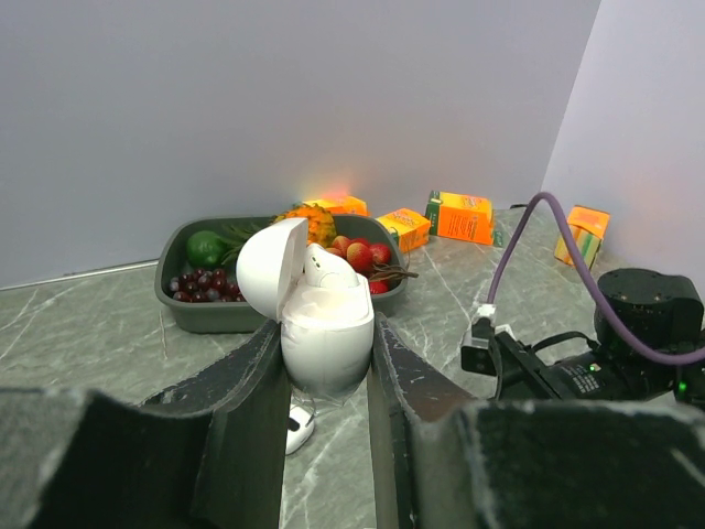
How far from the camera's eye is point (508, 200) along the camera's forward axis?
1024 mm

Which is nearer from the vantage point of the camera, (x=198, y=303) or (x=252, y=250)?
(x=252, y=250)

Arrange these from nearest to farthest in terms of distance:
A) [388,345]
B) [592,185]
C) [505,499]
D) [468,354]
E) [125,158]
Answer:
1. [505,499]
2. [388,345]
3. [468,354]
4. [125,158]
5. [592,185]

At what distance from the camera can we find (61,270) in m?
0.696

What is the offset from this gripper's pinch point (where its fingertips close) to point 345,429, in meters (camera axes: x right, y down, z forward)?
(0.000, 0.160, 0.324)

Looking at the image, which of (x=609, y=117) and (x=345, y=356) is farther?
(x=609, y=117)

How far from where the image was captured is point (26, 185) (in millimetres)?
615

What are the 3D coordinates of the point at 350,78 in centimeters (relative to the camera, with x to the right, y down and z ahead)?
(0.0, -31.9, 72.7)

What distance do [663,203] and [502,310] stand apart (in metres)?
0.399

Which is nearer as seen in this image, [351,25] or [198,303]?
[198,303]

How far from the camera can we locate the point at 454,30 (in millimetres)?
750

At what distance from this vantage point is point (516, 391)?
349 millimetres

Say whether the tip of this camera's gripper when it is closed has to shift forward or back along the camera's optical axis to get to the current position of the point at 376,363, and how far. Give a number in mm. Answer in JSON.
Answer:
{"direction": "back", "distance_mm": 47}

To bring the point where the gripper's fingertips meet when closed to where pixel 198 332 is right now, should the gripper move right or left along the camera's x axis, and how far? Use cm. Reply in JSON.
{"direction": "left", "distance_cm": 19.8}

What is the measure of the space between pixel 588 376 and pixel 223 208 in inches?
24.36

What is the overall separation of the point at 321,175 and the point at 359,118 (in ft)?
0.408

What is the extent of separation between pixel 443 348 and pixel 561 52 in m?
0.669

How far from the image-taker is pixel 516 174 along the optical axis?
98.7cm

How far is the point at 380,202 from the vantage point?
894mm

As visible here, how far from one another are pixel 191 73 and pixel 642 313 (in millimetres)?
633

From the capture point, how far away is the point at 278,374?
0.337 feet

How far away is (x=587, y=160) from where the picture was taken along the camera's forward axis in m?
0.907

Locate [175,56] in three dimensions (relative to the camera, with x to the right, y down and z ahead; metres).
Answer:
(-0.249, -0.299, 0.607)

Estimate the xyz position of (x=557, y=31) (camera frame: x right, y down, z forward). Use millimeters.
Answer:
(400, -456, 825)

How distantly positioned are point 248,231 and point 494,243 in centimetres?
47.6

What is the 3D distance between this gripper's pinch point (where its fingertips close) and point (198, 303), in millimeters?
438

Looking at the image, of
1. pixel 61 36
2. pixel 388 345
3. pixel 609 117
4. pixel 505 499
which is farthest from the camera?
pixel 609 117
